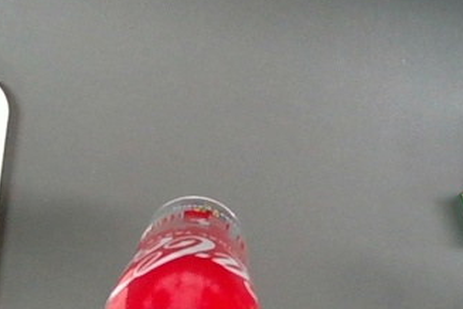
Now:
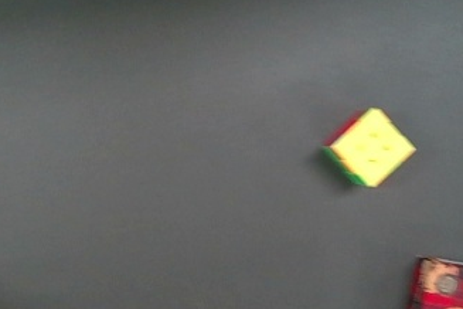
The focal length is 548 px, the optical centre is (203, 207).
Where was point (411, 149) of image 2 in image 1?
out of view
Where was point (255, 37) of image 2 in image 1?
[449, 53]
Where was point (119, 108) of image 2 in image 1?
[278, 68]
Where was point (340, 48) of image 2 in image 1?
out of view
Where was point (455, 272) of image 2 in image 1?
out of view
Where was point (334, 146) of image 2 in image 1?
out of view
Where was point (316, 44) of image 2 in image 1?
out of view
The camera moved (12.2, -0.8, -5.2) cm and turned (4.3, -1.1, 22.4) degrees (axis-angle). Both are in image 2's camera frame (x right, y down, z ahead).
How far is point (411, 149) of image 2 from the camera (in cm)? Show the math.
Same point in image 1: out of view, so can't triangulate
Depth ≈ 53.4 cm
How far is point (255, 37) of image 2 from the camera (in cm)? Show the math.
Same point in image 1: (449, 53)
Lens distortion: small
With the camera's turn undone = (449, 53) rotated by (-4.3, 1.1, -22.4) degrees = (387, 12)
Disparity in x = 387 - 255 = 132 px
Pixels from centre = 387 - 203 = 184 px
Depth = (focal length × move right - pixels from centre × move ahead) / disparity = (548 × 12.2 - 184 × (-5.2)) / 132 = (6685.6 - (-956.8)) / 132 = 7642.4 / 132 = 57.9 cm
